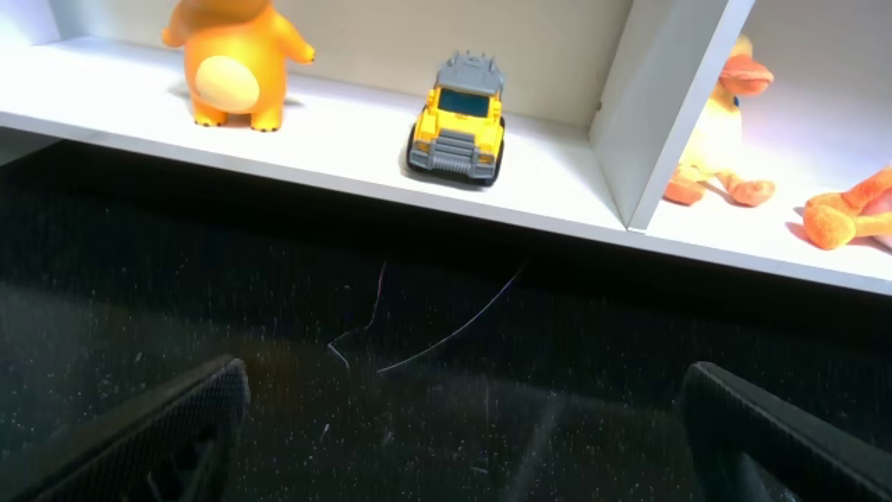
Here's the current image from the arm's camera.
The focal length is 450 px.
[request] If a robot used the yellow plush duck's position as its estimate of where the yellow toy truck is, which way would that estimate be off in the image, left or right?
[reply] right
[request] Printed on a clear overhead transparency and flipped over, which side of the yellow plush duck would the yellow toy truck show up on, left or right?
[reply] right
